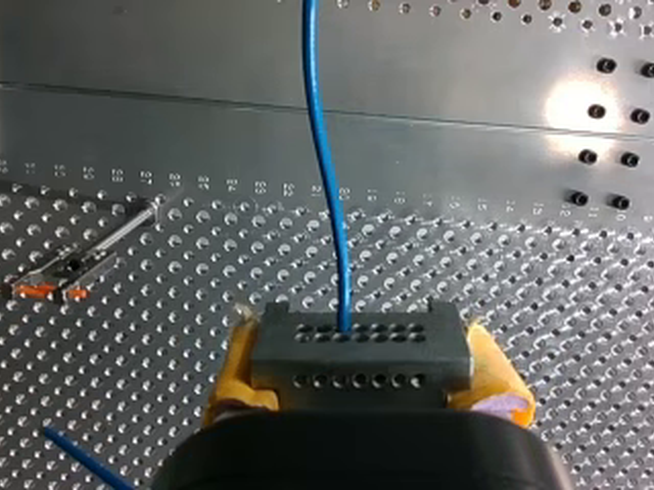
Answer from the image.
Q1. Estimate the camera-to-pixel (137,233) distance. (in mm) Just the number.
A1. 452

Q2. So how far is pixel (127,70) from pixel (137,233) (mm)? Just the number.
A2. 113

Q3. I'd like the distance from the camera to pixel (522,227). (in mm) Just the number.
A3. 446

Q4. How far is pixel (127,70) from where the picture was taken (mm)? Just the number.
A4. 420

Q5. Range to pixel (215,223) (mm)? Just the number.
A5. 449

